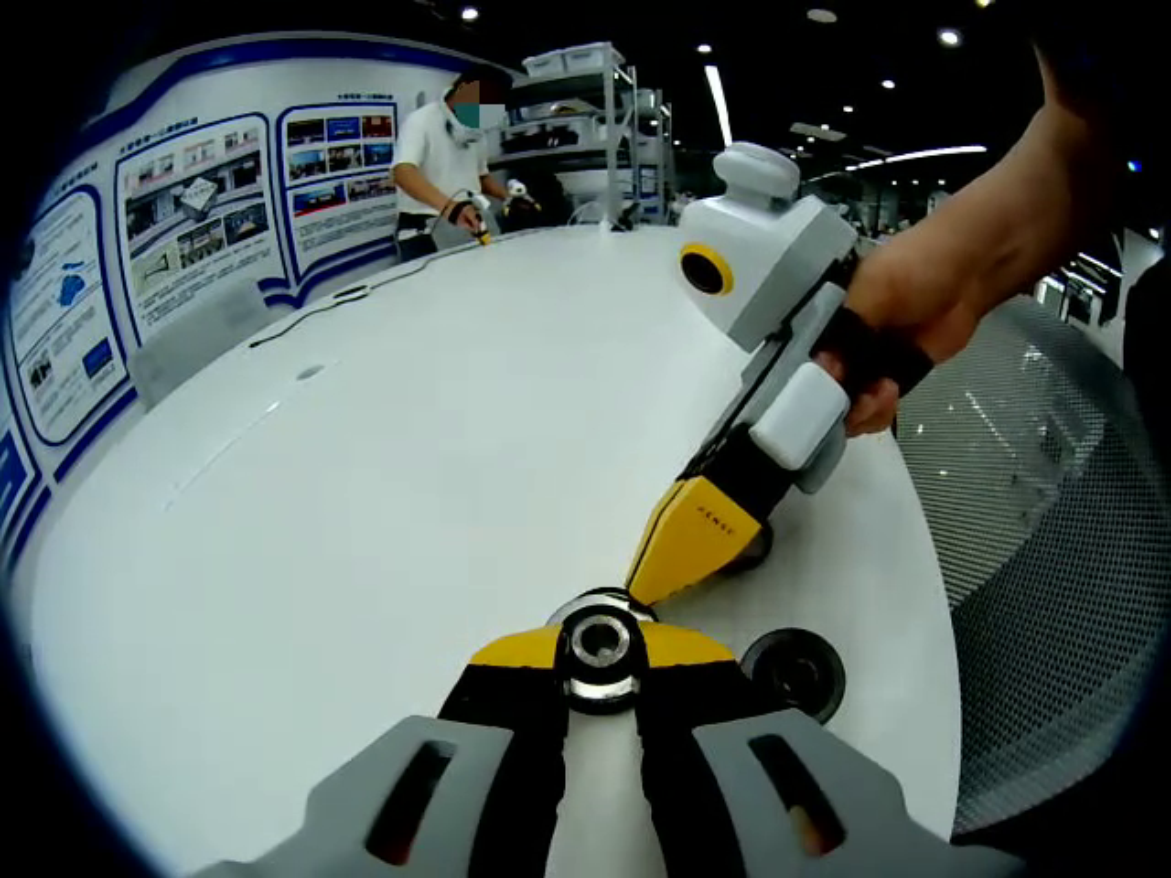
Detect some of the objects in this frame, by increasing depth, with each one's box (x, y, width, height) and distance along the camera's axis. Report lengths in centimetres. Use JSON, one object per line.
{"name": "white plastic bin", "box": [501, 115, 105, 39], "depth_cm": 180.2}
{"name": "white plastic bin", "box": [556, 168, 77, 31], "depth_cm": 219.3}
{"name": "white plastic bin", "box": [639, 135, 23, 28], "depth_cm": 273.5}

